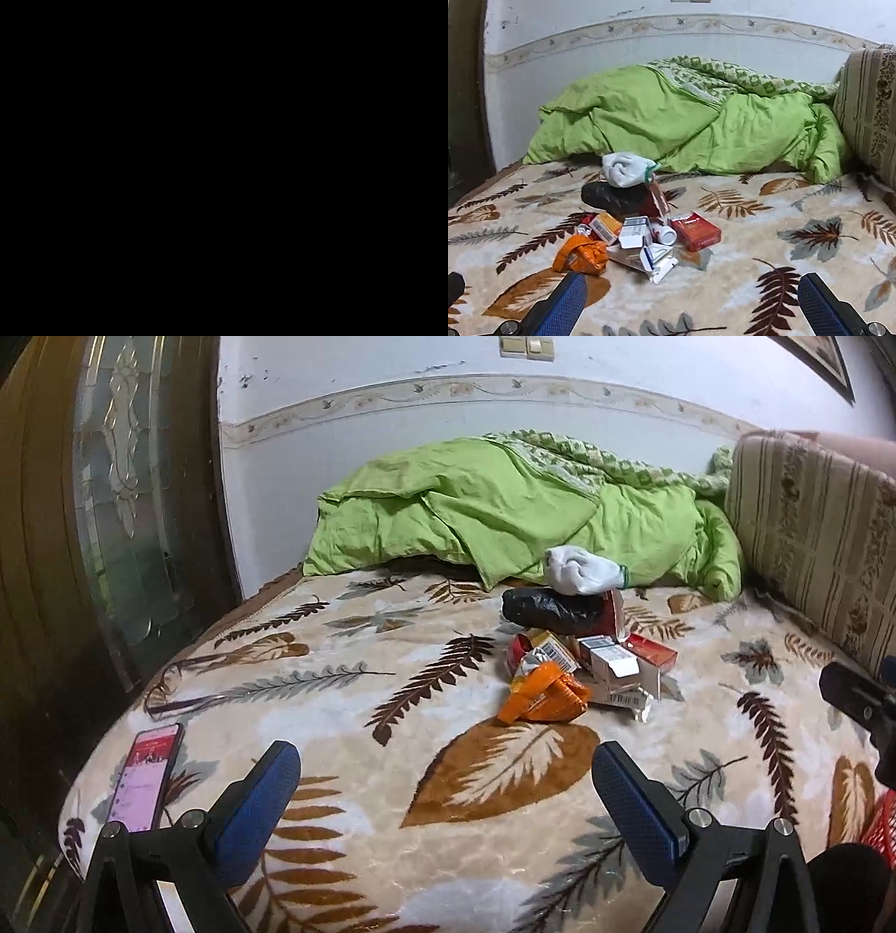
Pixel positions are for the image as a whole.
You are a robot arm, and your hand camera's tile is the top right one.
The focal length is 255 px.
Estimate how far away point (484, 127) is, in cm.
89.4
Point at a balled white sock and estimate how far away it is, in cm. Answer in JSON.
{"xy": [625, 168], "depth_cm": 36.4}
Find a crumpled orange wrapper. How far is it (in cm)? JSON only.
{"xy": [581, 254], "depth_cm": 30.4}
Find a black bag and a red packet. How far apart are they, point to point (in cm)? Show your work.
Black bag: at (613, 199), depth ≈ 37.3 cm
Red packet: at (696, 232), depth ≈ 40.0 cm
Gap in the image plane ≈ 13.7 cm
Depth gap = 40.0 - 37.3 = 2.7 cm
Distance = √(gap in the image plane² + depth gap²) = √(13.7² + 2.7²) = 14.0 cm
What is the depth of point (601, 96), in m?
0.68
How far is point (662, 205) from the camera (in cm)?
39.4
